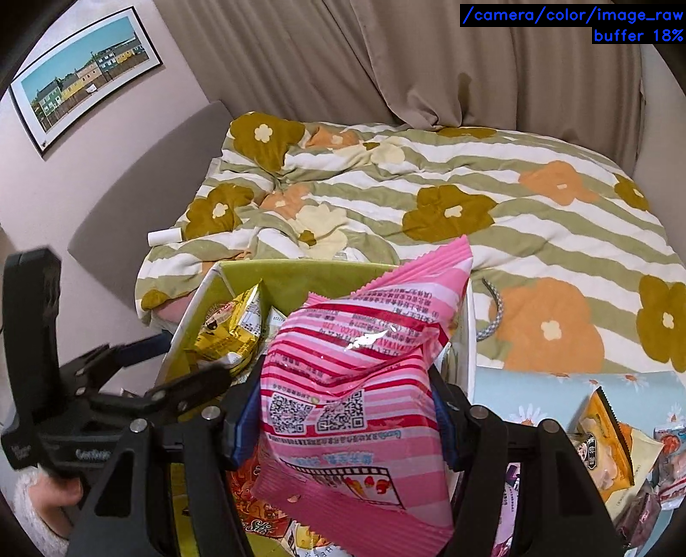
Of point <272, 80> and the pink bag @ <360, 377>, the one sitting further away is point <272, 80>.
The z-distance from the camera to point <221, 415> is 7.2 centimeters.
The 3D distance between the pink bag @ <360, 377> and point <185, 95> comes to 159.0 centimeters.
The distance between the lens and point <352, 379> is 8.8 centimeters.
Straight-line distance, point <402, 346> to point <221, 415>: 6.6 centimeters.
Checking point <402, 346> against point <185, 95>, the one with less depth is point <402, 346>.
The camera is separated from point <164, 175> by 87.5 centimeters.
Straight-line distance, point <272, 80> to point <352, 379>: 142.6 centimeters.
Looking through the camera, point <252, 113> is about 84.0 centimeters away.
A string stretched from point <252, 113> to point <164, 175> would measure 46.8 centimeters.
